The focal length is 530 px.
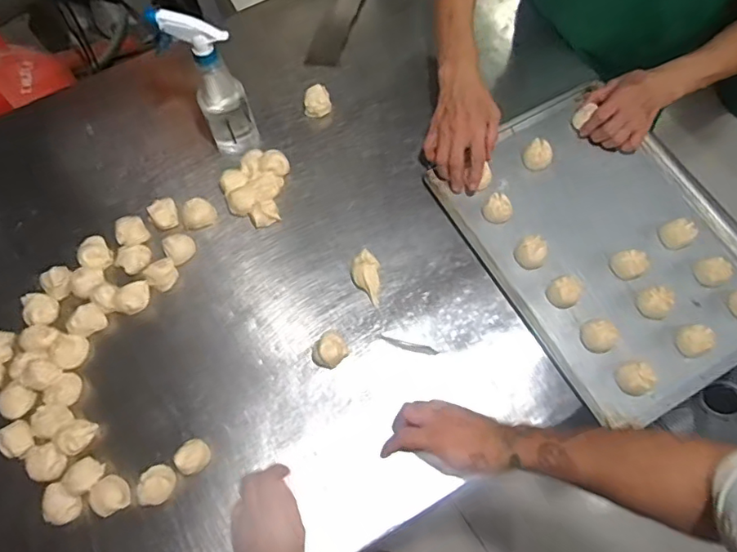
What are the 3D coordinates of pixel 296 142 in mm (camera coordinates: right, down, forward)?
(-117, -216, 859)

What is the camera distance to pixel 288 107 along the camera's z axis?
892 mm

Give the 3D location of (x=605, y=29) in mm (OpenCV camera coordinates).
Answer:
(362, -377, 814)

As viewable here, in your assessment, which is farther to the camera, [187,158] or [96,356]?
[187,158]

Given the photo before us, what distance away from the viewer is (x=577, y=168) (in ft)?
2.64

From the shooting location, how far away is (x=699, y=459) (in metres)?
0.44

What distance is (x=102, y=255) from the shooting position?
29.89 inches

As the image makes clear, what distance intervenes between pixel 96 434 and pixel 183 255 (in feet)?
0.86

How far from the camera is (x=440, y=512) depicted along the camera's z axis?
1388 millimetres

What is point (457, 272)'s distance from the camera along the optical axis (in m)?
0.77

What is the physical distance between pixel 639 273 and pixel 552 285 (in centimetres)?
11.6

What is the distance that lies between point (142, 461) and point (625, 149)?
2.657ft

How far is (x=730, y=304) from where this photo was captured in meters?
0.71

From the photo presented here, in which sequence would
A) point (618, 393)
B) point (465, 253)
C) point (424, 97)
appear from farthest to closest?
point (424, 97) > point (465, 253) > point (618, 393)

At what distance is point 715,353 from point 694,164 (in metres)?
1.49

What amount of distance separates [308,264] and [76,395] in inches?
14.03

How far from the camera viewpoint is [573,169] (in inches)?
31.68

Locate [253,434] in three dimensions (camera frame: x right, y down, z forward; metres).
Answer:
(-0.150, 0.207, 0.695)

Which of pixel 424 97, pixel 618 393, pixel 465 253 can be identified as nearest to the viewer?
pixel 618 393

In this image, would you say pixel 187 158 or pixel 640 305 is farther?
pixel 187 158

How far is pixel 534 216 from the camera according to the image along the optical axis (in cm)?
77.7

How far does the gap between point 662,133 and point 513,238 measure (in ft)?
4.97
